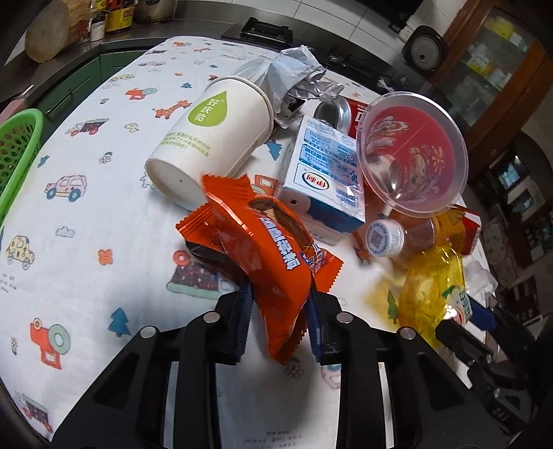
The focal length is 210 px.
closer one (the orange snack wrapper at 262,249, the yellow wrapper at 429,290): orange snack wrapper
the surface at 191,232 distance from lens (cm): 11.4
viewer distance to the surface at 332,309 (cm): 8.6
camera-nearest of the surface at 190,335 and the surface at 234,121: surface at 190,335
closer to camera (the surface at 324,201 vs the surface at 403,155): surface at 324,201
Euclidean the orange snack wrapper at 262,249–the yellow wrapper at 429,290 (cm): 13.0
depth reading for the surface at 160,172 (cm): 11.4
